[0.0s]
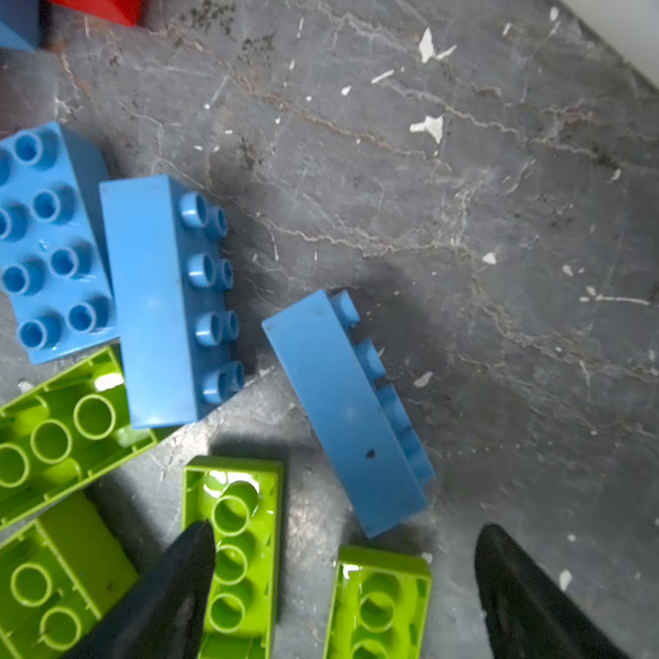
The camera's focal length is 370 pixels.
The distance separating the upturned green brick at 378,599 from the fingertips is 5.2 cm.
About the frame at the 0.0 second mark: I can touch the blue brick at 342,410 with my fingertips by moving 0.0 cm right, 2.1 cm up and 2.2 cm forward.
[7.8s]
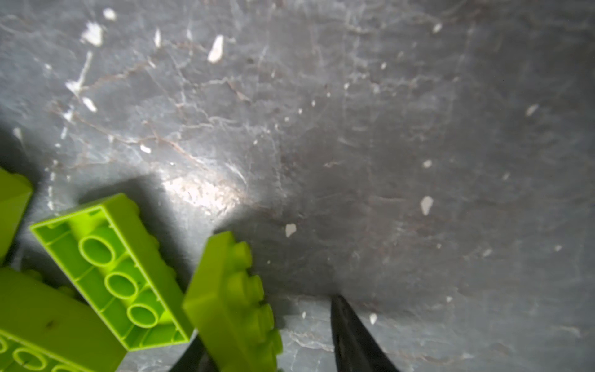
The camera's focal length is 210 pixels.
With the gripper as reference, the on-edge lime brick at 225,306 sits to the left.
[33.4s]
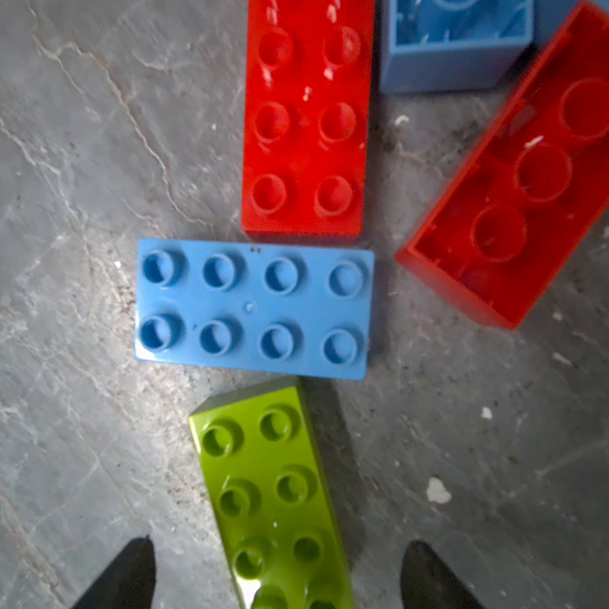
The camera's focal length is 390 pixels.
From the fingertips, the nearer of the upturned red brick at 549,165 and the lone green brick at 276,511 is the lone green brick.
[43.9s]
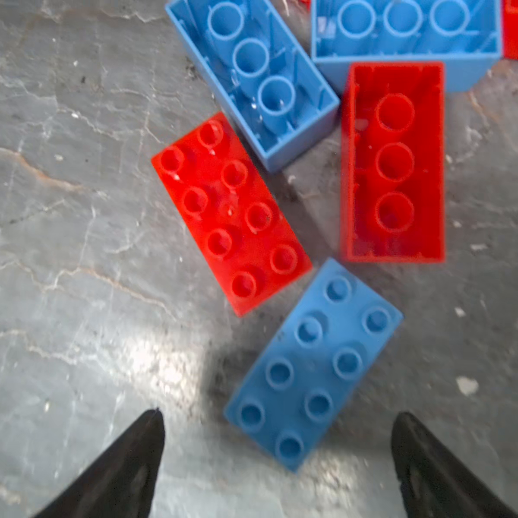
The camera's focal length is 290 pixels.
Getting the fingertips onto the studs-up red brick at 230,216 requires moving 1.6 cm left, 5.4 cm up and 3.7 cm forward.
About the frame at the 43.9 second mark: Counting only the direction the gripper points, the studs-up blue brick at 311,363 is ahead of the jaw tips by 1.2 cm.
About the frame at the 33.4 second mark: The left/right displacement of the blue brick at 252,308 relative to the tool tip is 0.6 cm left.
